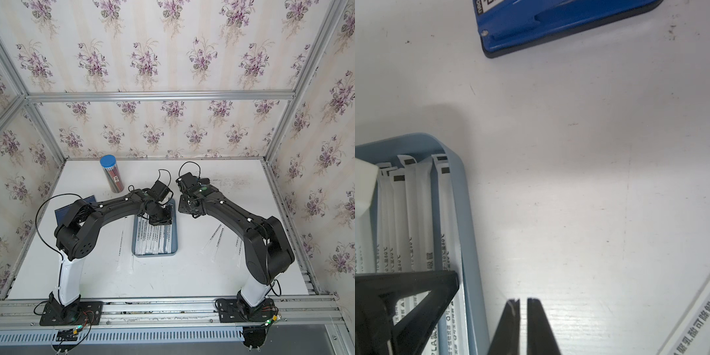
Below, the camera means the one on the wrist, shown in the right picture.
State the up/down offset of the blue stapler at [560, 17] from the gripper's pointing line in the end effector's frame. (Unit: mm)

122 mm up

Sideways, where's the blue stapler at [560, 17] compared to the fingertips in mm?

33 mm right

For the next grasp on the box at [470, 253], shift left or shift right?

Left

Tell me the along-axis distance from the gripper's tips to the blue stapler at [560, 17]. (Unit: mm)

154 mm

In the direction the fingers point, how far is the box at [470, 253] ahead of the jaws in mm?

86 mm

